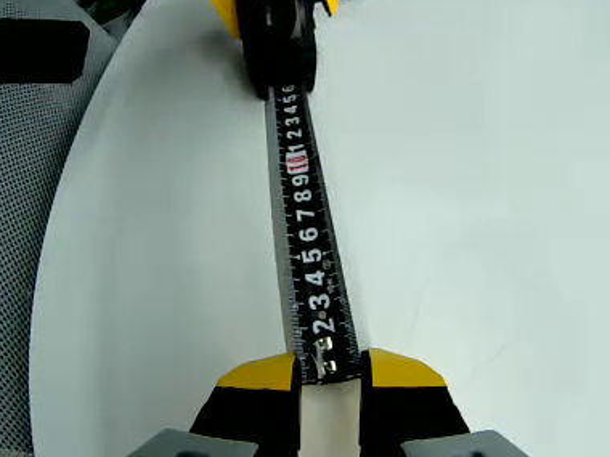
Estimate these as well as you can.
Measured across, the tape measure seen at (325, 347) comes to 0.9 inches.
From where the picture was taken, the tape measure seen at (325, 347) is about 4.6 inches away.
